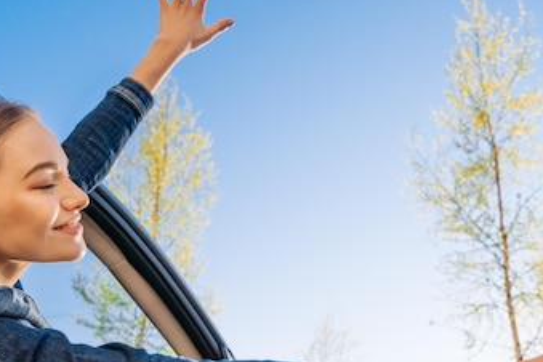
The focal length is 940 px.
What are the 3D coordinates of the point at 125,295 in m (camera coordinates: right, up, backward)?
(-0.37, -0.29, -2.40)

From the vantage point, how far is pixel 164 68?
231 cm

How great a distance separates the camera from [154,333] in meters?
2.42

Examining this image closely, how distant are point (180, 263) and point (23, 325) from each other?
1115 centimetres

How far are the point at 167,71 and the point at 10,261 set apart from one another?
0.90 m

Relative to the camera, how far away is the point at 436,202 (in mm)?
12634

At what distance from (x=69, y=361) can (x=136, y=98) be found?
1173mm

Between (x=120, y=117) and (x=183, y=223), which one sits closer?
(x=120, y=117)

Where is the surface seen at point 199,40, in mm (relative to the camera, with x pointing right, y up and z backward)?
(-182, 354, -2392)

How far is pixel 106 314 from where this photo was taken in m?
2.59

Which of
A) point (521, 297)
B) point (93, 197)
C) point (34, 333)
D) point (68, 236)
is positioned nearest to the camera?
point (34, 333)

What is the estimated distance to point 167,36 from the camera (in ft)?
7.75

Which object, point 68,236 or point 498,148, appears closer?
point 68,236

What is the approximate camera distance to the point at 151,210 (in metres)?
12.4

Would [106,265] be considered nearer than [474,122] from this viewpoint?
Yes

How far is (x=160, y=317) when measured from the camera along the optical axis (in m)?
2.29

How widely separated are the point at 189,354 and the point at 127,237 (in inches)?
13.6

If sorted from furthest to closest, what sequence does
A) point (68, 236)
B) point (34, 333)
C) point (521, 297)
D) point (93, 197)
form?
point (521, 297) > point (93, 197) > point (68, 236) > point (34, 333)

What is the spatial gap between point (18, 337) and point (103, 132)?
3.30 feet

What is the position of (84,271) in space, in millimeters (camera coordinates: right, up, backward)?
(-449, -217, -2263)

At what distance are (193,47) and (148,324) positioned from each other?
715 mm

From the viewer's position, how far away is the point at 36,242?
1467 mm

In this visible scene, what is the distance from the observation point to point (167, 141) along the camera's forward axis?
13.4 meters
